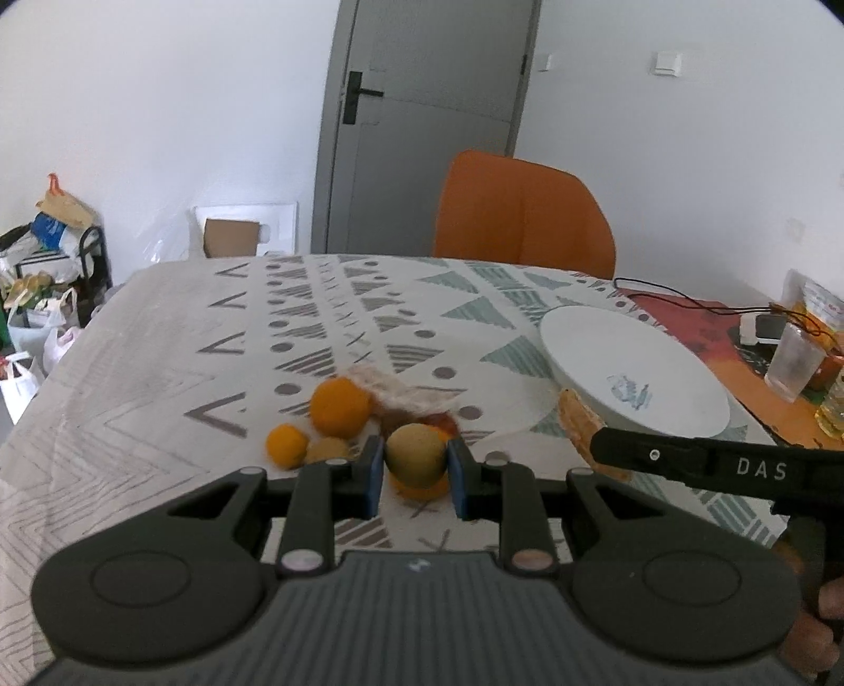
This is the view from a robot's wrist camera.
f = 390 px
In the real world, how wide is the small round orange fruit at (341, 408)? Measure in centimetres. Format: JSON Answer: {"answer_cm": 3.7}
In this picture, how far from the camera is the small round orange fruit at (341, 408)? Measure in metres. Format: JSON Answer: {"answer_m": 0.230}
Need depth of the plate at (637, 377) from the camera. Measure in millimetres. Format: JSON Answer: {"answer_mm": 352}
